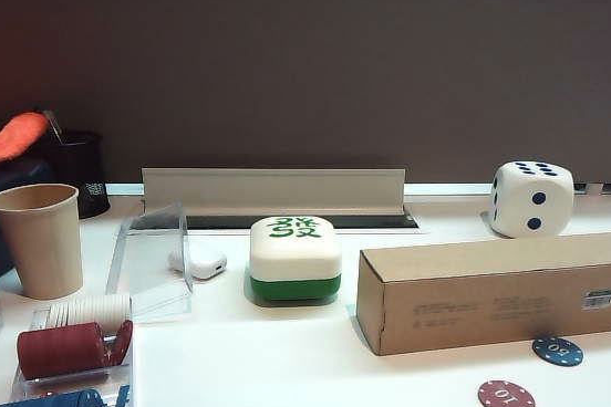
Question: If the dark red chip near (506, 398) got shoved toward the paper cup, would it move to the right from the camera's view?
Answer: no

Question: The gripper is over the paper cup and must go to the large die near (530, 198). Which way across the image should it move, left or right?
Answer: right

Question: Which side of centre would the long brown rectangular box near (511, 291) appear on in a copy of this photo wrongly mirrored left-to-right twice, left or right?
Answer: right

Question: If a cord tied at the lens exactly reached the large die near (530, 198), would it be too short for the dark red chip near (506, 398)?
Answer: no

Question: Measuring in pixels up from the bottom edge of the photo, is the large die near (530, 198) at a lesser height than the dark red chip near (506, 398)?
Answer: no

